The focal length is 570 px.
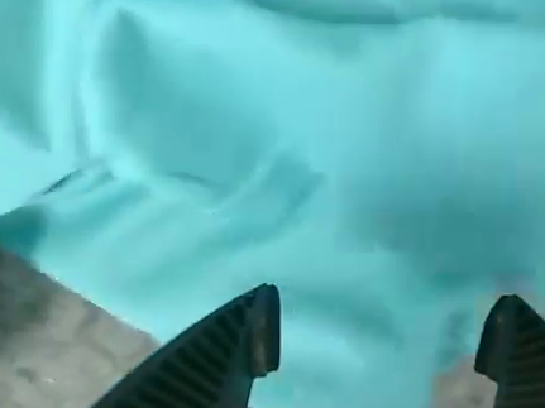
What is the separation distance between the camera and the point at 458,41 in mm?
134

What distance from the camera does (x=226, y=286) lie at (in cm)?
17.8

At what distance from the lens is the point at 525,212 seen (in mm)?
153

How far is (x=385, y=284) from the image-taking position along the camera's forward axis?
171mm

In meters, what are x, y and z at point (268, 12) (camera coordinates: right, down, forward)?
(-0.001, -0.046, 0.138)

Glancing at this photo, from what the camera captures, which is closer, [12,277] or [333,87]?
[333,87]

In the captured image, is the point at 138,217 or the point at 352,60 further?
the point at 138,217

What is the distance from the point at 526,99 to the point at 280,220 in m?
0.07

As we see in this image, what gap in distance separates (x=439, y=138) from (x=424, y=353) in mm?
74

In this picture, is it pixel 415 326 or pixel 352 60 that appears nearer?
pixel 352 60

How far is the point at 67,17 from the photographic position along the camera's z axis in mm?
145

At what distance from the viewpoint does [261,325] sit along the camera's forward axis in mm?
119

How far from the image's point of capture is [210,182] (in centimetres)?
15.9

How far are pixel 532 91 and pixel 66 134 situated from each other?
0.12 m

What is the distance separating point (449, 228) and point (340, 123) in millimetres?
44

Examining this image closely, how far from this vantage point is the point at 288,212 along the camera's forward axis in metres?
0.16

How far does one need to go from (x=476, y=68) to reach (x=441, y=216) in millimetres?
42

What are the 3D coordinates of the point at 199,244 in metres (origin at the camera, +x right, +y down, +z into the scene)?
(-0.022, 0.012, 0.173)

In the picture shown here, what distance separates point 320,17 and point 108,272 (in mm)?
101

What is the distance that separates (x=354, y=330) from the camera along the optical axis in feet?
0.59

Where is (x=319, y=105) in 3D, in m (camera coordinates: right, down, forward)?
(0.012, -0.025, 0.147)
